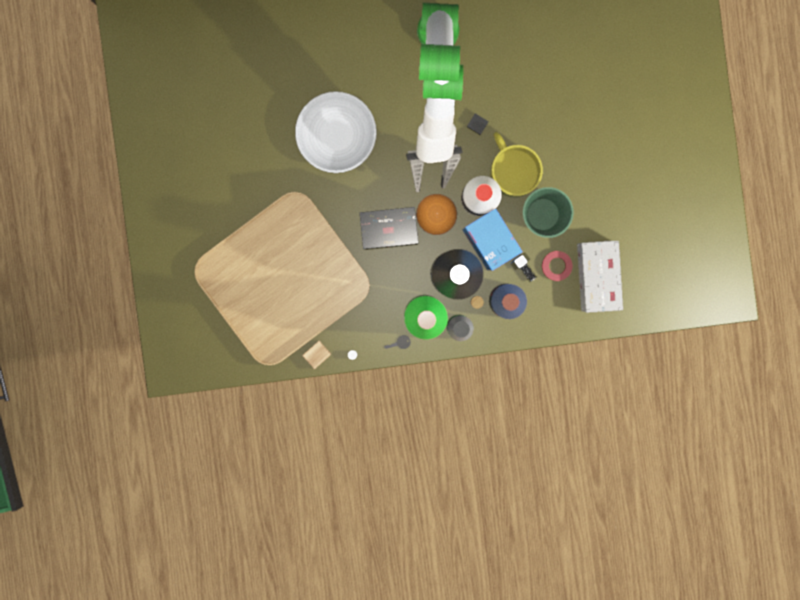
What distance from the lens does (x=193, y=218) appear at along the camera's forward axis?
114.72 inches

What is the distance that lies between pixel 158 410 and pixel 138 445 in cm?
9.7

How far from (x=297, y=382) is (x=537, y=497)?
641mm

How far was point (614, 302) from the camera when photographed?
283.8cm

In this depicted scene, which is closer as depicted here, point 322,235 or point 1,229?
point 322,235

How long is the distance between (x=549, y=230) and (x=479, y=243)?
0.637 feet

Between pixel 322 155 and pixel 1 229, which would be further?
pixel 1 229

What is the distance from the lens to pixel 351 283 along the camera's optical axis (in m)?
2.91

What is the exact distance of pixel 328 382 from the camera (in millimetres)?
3735

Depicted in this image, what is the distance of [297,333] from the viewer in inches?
114.76

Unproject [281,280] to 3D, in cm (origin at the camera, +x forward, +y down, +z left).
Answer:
(291.3, -3.7, 22.2)

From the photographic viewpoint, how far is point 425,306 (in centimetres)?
269.1

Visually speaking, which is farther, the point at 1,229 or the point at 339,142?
the point at 1,229

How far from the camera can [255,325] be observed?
2915 millimetres

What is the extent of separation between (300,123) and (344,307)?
35.2 centimetres

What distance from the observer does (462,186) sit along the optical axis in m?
2.91

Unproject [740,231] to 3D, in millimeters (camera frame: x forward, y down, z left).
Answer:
(2913, -128, -639)

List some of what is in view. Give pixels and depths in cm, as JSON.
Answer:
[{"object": "block", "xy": [477, 124], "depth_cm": 289.1}]
